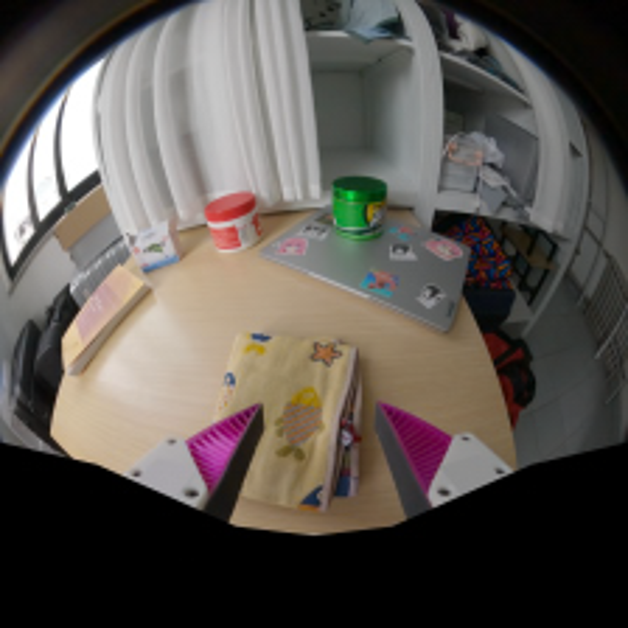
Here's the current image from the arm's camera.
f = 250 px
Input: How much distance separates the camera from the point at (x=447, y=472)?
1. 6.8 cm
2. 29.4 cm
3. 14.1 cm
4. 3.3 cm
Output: 1
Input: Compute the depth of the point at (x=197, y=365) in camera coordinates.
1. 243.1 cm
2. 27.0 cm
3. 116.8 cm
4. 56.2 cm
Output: 2
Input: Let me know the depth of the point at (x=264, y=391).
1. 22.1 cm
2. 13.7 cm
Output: 1
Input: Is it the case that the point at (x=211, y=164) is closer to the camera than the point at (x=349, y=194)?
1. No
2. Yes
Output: 1
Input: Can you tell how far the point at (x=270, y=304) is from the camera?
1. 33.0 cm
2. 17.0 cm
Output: 1
